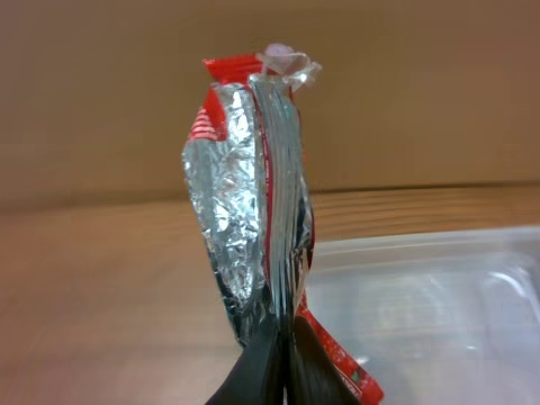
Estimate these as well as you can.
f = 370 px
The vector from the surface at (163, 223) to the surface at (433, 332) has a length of 31.3 cm.
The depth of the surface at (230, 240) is 9.7 cm.
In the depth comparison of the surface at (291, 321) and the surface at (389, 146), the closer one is the surface at (291, 321).
